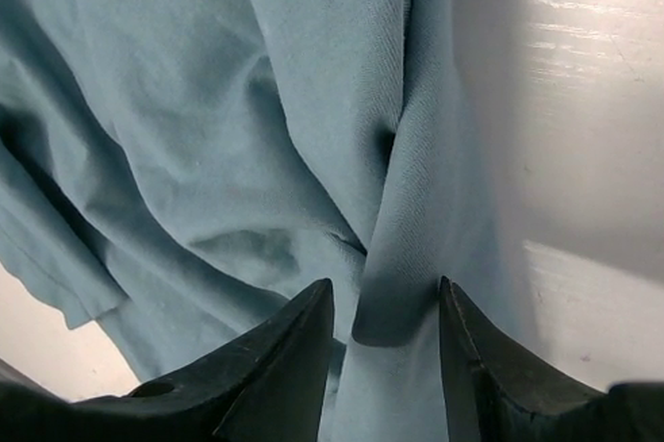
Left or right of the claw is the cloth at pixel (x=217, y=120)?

left

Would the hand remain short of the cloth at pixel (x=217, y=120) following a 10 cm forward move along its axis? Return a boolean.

false

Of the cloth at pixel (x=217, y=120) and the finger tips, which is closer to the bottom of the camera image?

the finger tips

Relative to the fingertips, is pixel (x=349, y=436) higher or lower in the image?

lower

